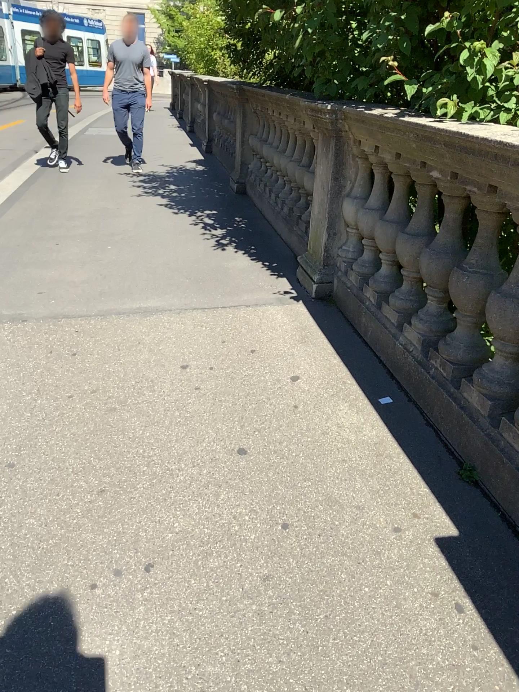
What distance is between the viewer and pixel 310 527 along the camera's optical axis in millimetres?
1732

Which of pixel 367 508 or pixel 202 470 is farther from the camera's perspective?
pixel 202 470

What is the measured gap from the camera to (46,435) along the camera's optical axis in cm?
213

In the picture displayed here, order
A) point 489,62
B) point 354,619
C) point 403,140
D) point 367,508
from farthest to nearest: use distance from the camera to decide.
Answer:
point 403,140 → point 489,62 → point 367,508 → point 354,619

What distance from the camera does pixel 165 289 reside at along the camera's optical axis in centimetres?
352

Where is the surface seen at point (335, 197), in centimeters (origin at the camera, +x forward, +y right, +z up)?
(327, 42, 83)

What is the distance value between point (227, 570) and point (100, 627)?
0.35m

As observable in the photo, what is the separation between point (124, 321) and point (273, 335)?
31.9 inches

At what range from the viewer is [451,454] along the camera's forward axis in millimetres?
2066

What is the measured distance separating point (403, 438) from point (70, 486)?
3.90 feet

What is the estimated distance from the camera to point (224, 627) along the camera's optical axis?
1.41m

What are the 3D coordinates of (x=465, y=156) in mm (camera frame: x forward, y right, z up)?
(1866, 662, 606)

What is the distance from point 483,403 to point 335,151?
73.5 inches

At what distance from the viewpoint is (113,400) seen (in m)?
2.36

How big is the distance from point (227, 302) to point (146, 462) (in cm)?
150

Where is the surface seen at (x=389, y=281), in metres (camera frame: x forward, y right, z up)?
(2.78, 0.62, 0.30)

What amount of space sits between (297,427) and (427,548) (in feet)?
2.33

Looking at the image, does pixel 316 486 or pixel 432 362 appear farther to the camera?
pixel 432 362

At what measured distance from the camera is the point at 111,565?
159 centimetres

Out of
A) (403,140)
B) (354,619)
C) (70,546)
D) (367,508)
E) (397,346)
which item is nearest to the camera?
(354,619)

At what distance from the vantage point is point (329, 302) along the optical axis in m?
3.31

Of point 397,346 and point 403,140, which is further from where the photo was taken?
point 397,346

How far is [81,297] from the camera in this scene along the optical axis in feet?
11.2
